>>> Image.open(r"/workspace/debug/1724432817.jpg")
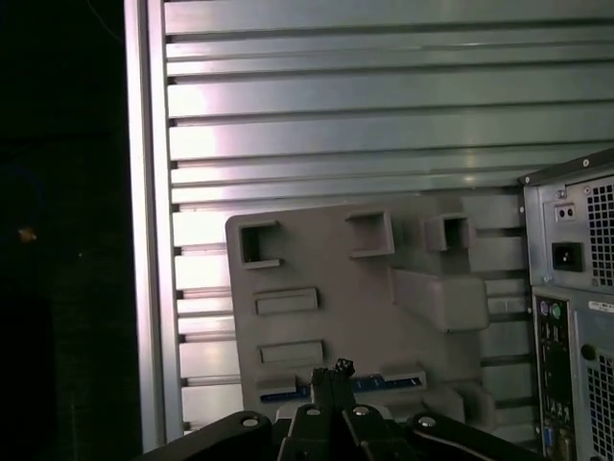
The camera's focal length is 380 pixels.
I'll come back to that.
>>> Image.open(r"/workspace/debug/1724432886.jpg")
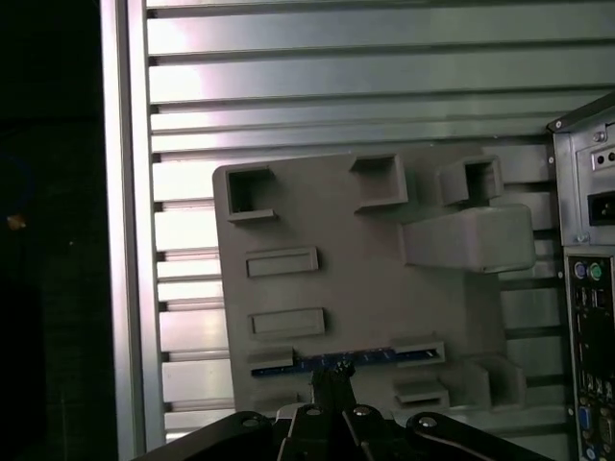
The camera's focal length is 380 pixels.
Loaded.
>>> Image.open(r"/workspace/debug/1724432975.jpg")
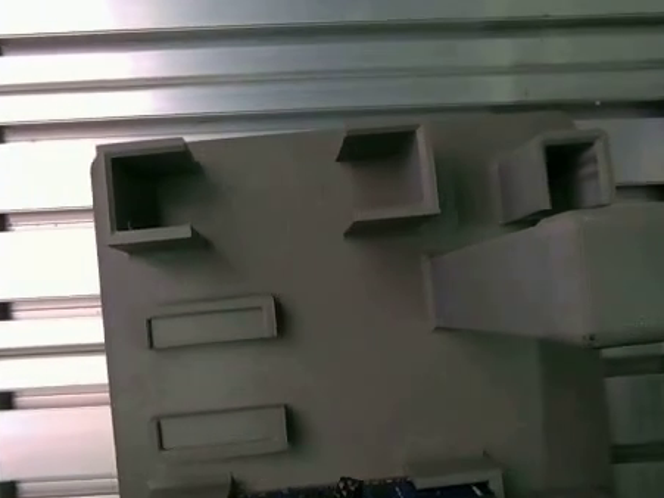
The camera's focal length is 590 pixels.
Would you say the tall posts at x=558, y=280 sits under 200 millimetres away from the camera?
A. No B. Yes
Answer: B. Yes
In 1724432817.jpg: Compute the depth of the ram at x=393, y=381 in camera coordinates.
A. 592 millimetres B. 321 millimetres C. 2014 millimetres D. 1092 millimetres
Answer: B. 321 millimetres
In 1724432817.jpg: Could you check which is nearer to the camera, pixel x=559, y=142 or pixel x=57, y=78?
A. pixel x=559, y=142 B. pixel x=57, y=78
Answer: A. pixel x=559, y=142
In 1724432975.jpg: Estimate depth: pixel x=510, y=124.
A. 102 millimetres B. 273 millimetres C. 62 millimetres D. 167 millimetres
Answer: B. 273 millimetres
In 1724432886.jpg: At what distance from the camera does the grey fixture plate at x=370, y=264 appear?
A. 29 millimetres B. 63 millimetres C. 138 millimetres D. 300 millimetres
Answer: D. 300 millimetres
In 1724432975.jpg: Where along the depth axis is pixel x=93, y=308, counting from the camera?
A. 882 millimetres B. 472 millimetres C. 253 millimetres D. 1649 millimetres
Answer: C. 253 millimetres
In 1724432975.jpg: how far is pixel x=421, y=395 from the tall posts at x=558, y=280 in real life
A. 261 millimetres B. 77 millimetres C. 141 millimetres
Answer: C. 141 millimetres
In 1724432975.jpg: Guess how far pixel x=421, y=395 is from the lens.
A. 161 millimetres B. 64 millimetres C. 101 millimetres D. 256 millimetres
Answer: D. 256 millimetres
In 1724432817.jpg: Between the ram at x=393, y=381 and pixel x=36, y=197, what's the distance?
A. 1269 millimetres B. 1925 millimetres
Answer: A. 1269 millimetres
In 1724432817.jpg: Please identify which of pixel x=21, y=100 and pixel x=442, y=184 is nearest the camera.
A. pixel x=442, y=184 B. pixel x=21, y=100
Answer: A. pixel x=442, y=184
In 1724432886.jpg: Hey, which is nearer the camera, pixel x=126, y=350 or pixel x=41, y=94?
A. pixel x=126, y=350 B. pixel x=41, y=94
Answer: A. pixel x=126, y=350
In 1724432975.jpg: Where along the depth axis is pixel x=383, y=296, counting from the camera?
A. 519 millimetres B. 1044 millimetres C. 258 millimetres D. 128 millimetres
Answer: C. 258 millimetres
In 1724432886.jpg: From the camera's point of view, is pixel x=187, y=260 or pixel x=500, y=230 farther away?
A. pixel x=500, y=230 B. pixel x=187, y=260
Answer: B. pixel x=187, y=260
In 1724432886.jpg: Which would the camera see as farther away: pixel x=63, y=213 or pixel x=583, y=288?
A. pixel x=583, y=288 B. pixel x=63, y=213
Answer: B. pixel x=63, y=213
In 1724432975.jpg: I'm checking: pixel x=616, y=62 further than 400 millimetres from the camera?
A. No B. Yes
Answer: A. No
